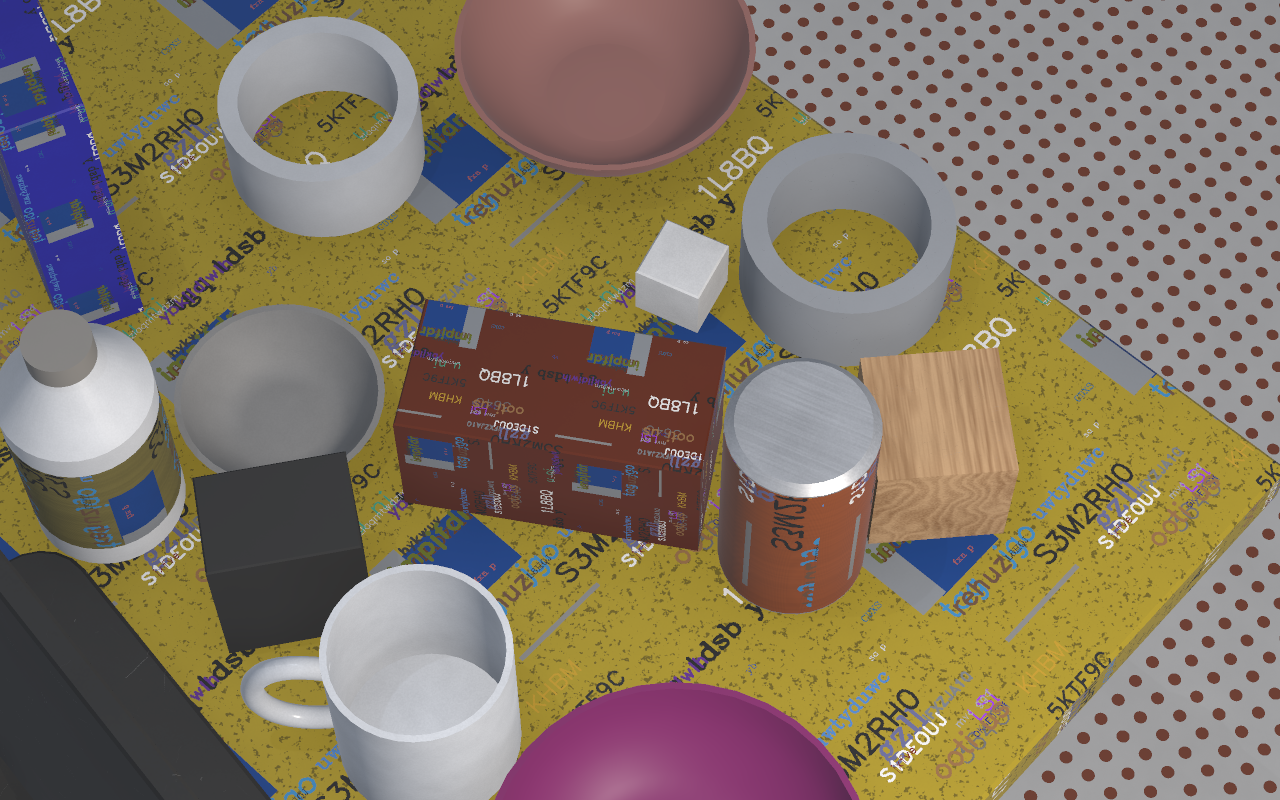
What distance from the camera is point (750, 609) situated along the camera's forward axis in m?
1.289

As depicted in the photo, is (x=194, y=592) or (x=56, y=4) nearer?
(x=194, y=592)

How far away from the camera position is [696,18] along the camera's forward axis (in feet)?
4.674

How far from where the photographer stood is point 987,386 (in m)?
1.274

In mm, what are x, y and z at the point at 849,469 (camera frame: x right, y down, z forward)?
(86, 29, 1186)

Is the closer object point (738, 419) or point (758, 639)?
point (738, 419)

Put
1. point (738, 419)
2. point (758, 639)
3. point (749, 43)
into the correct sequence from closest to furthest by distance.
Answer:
point (738, 419) < point (758, 639) < point (749, 43)

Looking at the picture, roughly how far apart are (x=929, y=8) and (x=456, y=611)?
4.871ft

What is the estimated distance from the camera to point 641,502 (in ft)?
4.170

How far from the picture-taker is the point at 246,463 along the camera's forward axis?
1.318 m

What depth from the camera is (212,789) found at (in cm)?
123.7

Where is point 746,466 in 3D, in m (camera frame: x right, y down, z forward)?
(0.044, 0.027, 1.189)

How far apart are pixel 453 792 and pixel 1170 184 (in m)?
1.448

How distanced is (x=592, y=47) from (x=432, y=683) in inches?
13.76

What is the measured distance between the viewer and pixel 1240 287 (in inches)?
96.93

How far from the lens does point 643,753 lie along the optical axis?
1239 mm

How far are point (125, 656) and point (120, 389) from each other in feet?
0.420
